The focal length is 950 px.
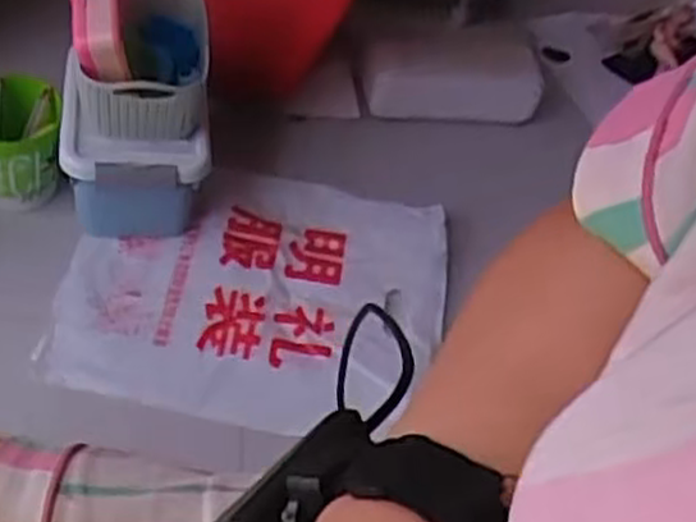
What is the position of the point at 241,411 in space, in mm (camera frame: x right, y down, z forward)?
(-120, 167, 1050)

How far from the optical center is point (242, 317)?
114.1 centimetres

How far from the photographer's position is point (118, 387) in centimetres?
103.6

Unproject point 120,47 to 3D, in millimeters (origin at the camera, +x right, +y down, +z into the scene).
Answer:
(-245, -231, 997)

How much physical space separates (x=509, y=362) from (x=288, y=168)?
1.08 m

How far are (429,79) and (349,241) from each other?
0.33 meters

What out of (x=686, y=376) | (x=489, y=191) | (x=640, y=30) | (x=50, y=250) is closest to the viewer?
(x=686, y=376)

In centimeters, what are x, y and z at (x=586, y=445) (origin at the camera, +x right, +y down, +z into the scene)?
(5.8, 4.6, 24.9)

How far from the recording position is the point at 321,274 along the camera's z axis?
1.22 meters

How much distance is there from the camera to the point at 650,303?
11.21 inches

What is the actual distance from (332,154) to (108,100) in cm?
46.0

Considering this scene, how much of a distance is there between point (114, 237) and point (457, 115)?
22.73 inches

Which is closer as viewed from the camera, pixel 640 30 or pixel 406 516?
pixel 406 516

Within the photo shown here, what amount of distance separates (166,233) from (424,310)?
33.4cm

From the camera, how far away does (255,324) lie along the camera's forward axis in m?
1.14

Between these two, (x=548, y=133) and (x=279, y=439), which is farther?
(x=548, y=133)

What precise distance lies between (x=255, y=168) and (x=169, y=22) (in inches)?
10.66

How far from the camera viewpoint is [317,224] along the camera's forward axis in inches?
50.00

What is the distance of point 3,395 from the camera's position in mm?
1011

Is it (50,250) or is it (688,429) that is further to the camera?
(50,250)

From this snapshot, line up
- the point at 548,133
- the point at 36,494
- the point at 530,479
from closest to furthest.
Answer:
the point at 530,479, the point at 36,494, the point at 548,133

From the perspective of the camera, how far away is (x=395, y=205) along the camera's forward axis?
130.4cm

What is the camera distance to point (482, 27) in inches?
59.18
